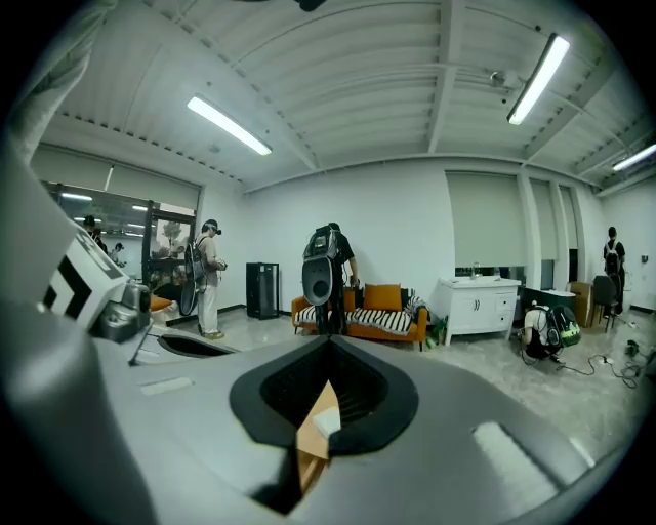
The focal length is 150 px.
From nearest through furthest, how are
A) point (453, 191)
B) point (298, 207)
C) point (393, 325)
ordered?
point (393, 325), point (453, 191), point (298, 207)

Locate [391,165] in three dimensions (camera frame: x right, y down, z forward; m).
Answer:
(0.941, -1.492, 2.141)

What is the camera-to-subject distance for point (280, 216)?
2.83m

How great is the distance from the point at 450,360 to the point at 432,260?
1.28 metres

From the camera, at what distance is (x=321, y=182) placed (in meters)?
2.55

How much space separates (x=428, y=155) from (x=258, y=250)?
3.44m

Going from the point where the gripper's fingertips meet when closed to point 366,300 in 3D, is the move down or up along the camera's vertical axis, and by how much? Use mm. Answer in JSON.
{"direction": "down", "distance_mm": 501}

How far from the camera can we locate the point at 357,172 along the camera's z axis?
2333 mm

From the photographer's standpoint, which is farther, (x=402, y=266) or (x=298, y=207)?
(x=298, y=207)

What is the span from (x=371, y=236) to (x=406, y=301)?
1063 millimetres

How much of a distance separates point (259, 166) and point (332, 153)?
136.9 centimetres

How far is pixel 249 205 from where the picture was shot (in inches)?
123.58

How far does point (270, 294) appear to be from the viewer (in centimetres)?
266.2

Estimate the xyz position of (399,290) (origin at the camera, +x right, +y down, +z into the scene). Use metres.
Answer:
(0.905, 0.407, 1.954)

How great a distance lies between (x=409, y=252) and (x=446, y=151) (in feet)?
5.39

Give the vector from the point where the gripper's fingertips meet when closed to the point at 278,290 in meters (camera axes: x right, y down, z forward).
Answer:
(-0.977, 0.514, 2.661)

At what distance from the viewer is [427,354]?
4.540ft

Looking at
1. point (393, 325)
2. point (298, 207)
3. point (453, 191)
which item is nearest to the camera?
point (393, 325)

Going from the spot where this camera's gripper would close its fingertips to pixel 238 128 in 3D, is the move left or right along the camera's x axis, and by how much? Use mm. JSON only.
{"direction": "left", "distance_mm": 957}

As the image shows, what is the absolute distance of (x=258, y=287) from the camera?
2.52 meters

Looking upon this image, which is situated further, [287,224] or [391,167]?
[287,224]

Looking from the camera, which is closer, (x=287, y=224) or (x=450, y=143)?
(x=450, y=143)

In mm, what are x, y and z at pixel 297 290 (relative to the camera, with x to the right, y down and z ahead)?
(-594, 541, 2687)

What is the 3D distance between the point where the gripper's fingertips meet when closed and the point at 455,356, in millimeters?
1991

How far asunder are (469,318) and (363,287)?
4.797 ft

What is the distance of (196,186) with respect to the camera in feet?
7.29

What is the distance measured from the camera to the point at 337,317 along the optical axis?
1.62m
